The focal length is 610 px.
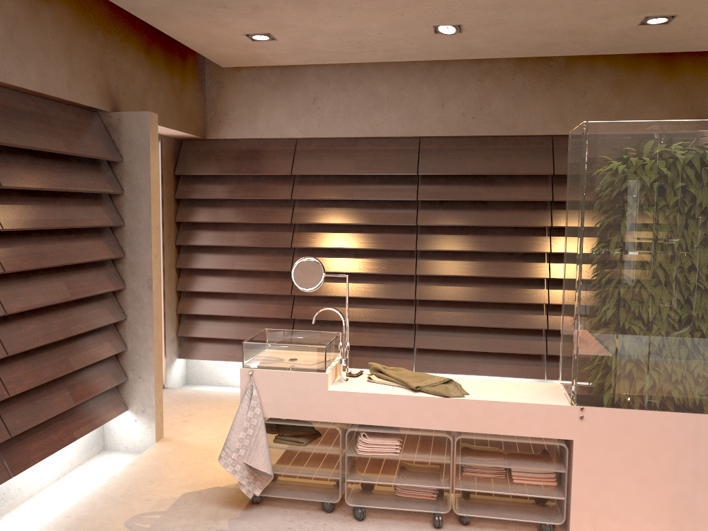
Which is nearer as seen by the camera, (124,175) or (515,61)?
(124,175)

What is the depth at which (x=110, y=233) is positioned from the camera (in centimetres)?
366

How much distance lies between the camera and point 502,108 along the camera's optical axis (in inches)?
178

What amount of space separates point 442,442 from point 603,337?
0.92 meters

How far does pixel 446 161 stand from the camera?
4.61m

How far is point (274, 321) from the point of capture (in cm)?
499

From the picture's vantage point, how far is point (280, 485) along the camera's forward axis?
3.04 metres

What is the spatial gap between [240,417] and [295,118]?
271 centimetres

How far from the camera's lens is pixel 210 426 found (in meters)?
4.05

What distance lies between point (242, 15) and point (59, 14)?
93cm

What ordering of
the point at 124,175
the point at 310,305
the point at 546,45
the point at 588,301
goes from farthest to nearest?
the point at 310,305
the point at 546,45
the point at 124,175
the point at 588,301

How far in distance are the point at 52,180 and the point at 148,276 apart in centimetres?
84

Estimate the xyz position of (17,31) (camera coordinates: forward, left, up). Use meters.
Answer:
(2.87, 1.58, 1.10)

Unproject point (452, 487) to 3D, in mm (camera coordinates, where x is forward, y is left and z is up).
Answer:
(3198, -514, -1156)

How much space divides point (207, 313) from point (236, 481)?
2.00m

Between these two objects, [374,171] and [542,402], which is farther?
[374,171]

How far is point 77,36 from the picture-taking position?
10.9ft

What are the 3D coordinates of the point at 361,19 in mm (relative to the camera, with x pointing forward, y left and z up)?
(3437, -41, 1378)

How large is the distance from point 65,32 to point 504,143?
2.99 m

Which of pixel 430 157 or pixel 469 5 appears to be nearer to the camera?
pixel 469 5

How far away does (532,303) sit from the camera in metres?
4.54

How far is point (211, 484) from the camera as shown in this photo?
321cm

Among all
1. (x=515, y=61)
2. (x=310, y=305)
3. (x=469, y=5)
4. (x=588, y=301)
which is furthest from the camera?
(x=310, y=305)
